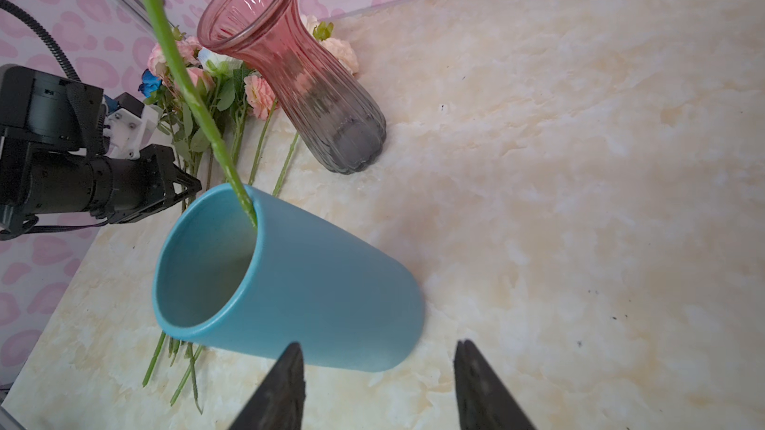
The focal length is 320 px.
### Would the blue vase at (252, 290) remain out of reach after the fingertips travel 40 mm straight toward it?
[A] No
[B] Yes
[B] Yes

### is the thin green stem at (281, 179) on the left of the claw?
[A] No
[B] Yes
[B] Yes

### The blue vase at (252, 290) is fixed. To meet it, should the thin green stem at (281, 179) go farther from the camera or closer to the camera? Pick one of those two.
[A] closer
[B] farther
[A] closer

